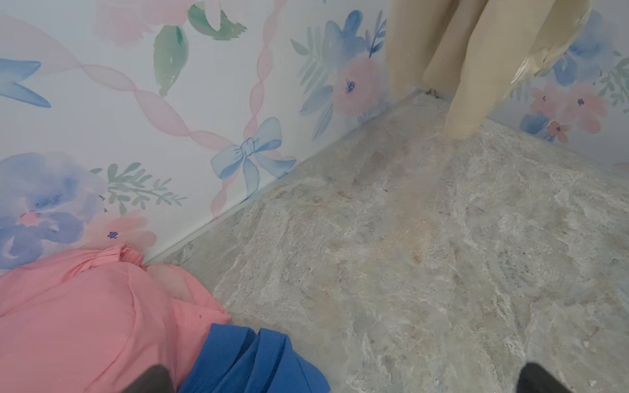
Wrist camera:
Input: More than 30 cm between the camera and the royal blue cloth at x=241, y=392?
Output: Yes
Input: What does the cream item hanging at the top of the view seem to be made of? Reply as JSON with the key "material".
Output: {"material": "fabric"}
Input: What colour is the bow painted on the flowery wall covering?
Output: light blue
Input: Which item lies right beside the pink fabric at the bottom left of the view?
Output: the blue cloth
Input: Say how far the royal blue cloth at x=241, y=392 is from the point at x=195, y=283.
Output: I'd say 16.9 cm.
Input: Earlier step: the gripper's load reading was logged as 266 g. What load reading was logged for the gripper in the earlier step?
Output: The logged load reading was 266 g.
